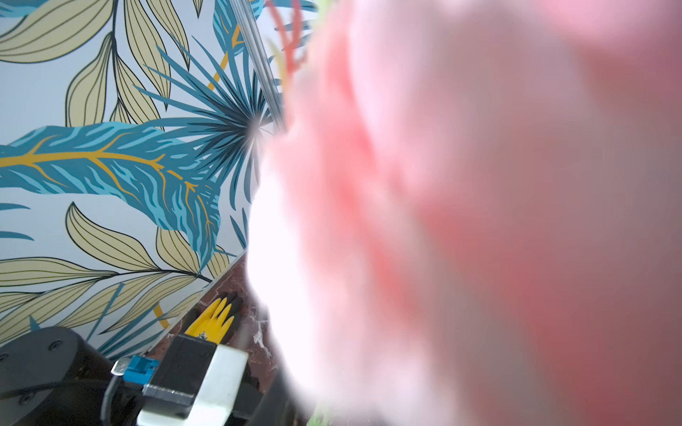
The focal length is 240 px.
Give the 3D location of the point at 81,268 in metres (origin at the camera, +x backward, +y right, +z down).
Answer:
(-0.498, -0.527, 0.115)

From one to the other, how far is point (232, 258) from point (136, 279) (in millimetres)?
258

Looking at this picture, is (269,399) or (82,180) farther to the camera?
(82,180)

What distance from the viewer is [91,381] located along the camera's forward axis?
158 mm

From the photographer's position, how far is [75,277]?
1.619ft

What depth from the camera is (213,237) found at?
0.724 metres

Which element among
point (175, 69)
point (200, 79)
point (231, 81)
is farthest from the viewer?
point (231, 81)

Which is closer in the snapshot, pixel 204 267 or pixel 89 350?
pixel 89 350

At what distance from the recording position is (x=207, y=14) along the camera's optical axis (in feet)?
1.865

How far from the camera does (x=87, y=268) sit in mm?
505

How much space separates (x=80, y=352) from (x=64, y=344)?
10 mm

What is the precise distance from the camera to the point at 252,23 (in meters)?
0.630

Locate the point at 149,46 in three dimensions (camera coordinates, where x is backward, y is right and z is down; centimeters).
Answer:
(-49.5, -38.6, -31.6)

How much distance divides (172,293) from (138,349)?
0.146 metres

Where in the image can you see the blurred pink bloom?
(480, 220)

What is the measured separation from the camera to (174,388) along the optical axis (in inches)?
4.87

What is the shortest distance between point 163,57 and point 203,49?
0.316 ft

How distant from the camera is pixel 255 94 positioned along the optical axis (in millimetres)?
725
